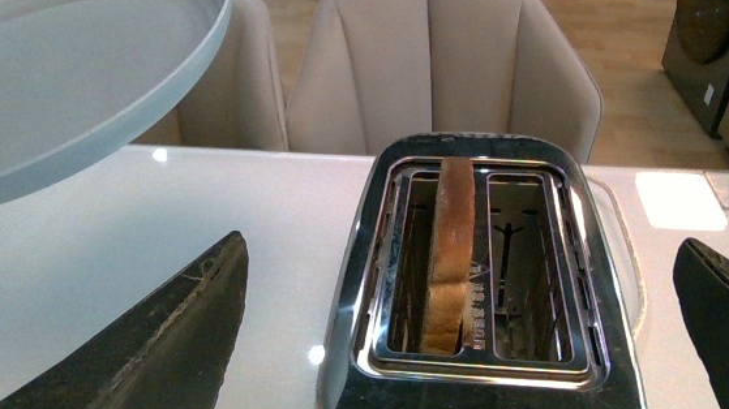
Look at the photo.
I'm trying to aim at the chrome toaster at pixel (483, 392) — tell me the sideways and up/down shift. Round it.
Move the gripper 2 cm to the right and 14 cm down.
